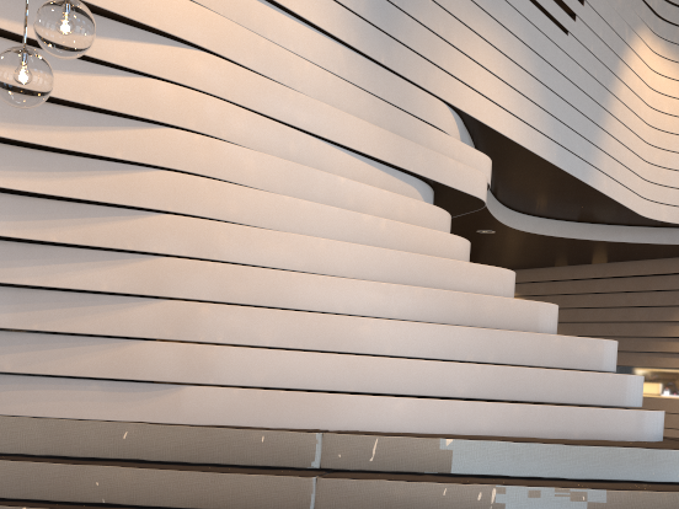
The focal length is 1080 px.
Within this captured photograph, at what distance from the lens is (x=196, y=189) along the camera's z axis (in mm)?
4710

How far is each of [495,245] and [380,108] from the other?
6568mm

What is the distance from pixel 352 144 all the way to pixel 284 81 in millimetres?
634

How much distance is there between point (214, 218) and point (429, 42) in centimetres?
245

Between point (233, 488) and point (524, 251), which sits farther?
point (524, 251)

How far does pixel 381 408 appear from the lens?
4899 millimetres

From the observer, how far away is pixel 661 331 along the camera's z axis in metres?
12.9

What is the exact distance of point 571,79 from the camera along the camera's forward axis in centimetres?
893

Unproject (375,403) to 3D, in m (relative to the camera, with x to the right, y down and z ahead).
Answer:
(0.17, 0.68, 4.89)

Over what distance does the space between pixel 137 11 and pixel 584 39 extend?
5565 mm

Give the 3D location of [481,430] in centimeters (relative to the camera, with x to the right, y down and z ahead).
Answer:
(68, 84, 511)

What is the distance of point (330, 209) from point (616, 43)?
553cm

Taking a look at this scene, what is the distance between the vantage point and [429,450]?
15.7ft

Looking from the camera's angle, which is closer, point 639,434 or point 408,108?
point 639,434

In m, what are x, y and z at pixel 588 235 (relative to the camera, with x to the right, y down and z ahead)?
(2.60, -0.19, 11.50)

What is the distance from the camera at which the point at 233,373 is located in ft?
15.4

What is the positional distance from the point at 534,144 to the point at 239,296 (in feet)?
13.3

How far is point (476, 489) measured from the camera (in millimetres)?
4645

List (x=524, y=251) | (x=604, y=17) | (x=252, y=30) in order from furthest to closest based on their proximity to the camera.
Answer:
(x=524, y=251), (x=604, y=17), (x=252, y=30)

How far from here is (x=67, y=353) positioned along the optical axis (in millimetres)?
4488

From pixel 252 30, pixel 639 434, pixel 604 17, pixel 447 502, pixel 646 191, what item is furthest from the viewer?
pixel 646 191

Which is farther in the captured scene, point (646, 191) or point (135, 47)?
point (646, 191)

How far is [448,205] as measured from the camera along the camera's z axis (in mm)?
7530
